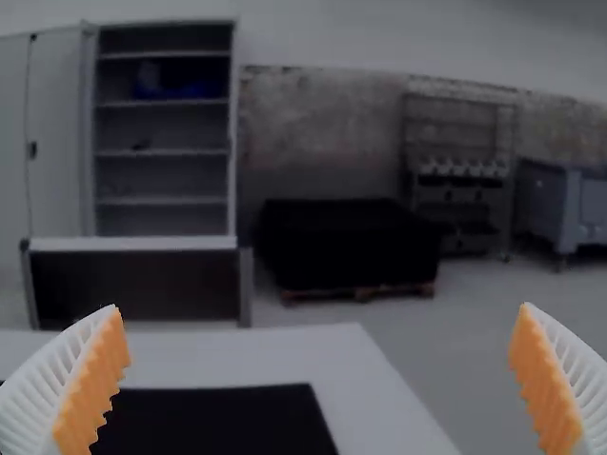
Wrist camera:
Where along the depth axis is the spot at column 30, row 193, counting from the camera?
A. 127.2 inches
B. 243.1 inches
A

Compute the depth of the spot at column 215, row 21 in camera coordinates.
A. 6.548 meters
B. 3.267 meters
B

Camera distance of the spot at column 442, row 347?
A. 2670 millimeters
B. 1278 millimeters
A

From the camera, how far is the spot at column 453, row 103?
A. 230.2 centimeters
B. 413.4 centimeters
B

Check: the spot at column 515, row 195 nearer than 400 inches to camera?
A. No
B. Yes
B

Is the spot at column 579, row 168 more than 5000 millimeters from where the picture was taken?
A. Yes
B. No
B

